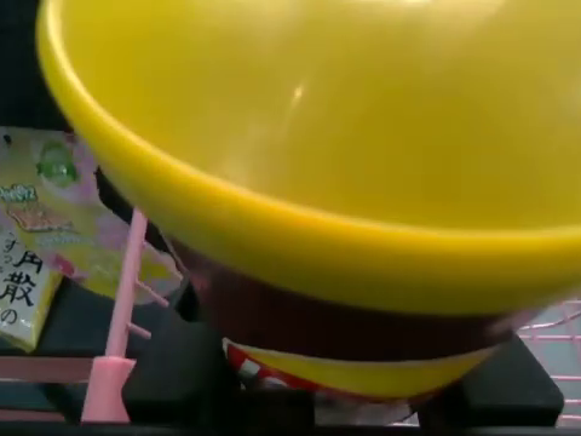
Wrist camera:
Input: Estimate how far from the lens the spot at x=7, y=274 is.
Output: Around 44.0 centimeters.
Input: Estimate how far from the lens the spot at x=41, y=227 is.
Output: Around 33.8 centimeters.
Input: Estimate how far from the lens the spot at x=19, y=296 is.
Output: Around 43.0 centimeters.
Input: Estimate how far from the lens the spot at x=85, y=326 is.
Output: Around 41.7 centimeters.
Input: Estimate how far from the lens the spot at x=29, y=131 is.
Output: Around 28.4 centimeters.
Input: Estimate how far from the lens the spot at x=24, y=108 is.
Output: Around 27.0 centimeters.
